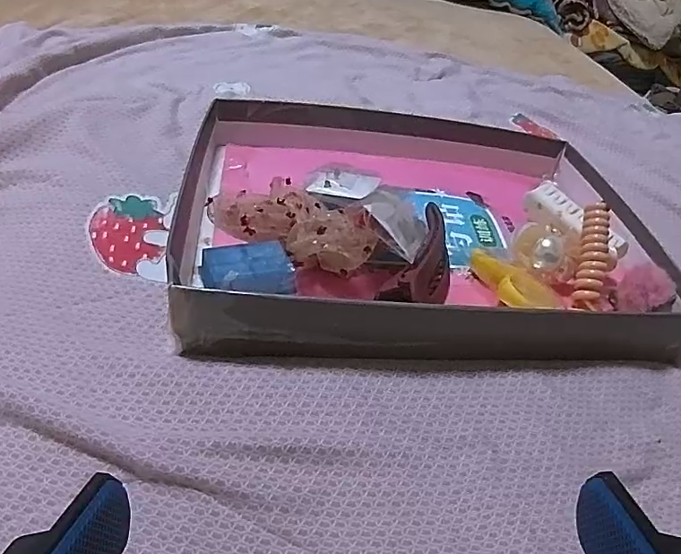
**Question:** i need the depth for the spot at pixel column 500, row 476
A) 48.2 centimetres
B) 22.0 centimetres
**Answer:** B

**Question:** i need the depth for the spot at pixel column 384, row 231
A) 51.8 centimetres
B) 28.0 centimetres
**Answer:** B

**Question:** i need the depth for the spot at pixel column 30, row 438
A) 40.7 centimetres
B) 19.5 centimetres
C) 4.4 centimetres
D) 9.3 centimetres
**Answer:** B

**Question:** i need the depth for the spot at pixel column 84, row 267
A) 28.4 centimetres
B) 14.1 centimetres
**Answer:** A

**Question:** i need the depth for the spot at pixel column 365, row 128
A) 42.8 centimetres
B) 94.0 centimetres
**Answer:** A

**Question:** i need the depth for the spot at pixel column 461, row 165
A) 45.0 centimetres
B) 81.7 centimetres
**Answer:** A

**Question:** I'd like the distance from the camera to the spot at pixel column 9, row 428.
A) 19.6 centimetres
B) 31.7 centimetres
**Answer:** A

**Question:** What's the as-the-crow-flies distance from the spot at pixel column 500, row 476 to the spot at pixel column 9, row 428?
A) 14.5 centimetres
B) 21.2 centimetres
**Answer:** B

